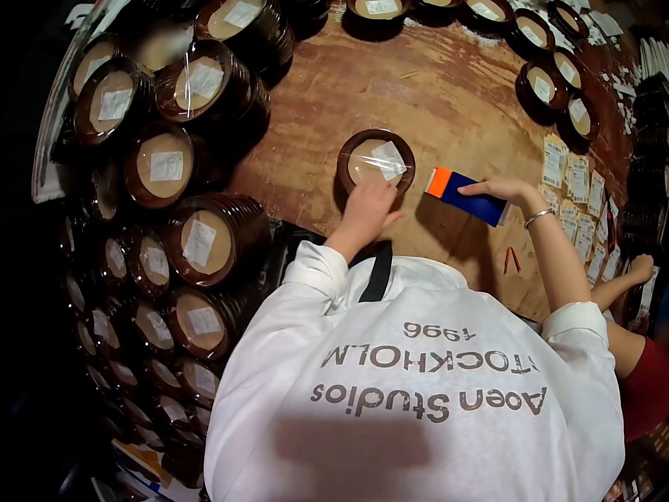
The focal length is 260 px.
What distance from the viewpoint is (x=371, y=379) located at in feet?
0.635

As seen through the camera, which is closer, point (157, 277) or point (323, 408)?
point (323, 408)

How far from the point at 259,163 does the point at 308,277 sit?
1.074 feet

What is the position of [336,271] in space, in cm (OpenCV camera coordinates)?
(0.3, 3.0, 37.3)

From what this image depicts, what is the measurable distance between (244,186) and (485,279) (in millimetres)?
622

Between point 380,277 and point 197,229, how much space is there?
0.324m

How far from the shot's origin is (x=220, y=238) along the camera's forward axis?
39.9cm

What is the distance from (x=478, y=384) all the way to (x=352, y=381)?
0.347 ft

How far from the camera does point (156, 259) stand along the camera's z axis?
0.425 meters

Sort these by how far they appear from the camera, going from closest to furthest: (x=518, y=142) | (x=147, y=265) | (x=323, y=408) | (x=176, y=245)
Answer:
(x=323, y=408) → (x=176, y=245) → (x=147, y=265) → (x=518, y=142)

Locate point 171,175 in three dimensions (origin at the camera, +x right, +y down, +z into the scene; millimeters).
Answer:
(-288, -130, 368)

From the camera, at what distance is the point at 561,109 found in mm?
386

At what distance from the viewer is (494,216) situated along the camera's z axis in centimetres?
37.9

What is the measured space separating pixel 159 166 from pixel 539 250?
2.047 ft

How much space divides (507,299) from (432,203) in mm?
338

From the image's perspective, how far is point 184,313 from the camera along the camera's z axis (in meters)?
0.423

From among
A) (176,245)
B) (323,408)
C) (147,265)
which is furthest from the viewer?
(147,265)

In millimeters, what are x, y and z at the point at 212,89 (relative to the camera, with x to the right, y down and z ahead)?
(-207, -259, 323)

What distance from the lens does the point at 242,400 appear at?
20.1cm

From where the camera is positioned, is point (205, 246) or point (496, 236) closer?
point (205, 246)

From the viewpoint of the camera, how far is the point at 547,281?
270 mm

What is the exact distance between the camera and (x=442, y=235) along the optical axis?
1.787 feet

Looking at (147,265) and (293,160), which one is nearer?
(147,265)
